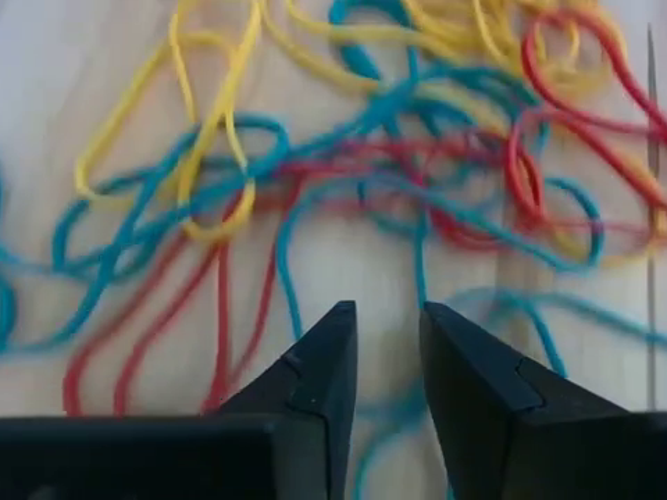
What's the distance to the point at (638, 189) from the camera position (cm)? The camera is 13.2 centimeters from the point at (638, 189).
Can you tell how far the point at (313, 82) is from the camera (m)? It's about 0.141 meters away.
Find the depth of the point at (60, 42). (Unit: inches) Roughly 5.7 inches.
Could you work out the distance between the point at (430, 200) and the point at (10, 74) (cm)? Roughly 13.2 centimeters in a straight line.
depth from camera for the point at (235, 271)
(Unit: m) Its depth is about 0.125 meters.
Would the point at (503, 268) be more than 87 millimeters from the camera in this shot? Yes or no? yes
